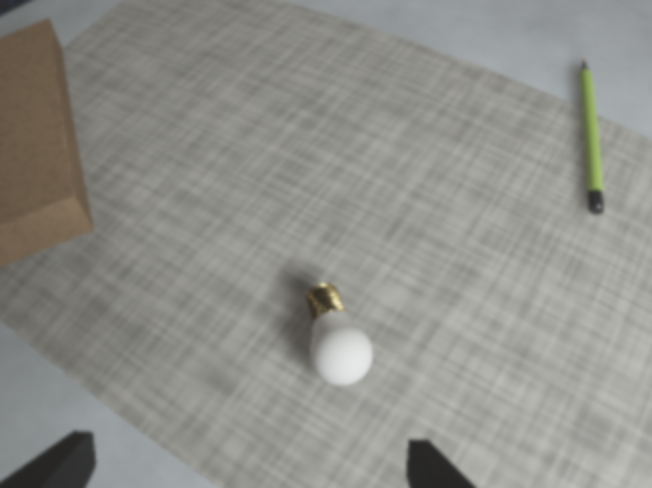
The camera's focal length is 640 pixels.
1. What side-to-side motion aligns the claw with the pen? (Unit: millimeters) Answer in JSON. Use signs: + is right.
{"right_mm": 160}
2. In the end effector's frame, what displacement reaches the box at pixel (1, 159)? (Unit: millimeters) Answer in JSON. Count right and up and forward as positive.
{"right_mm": -146, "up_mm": 63, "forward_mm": 195}
3. What is the two-direction offset between the gripper axis and the spot at pixel (487, 263)? (Unit: millimeters) Answer in JSON. Use signs: + is right and up.
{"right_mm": 94, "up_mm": 13}
4. For the fingers to point straight at the spot at pixel (539, 129), how much horizontal and vertical travel is needed? (Unit: millimeters) Answer in JSON. Count right and up as positive.
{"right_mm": 138, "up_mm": 77}
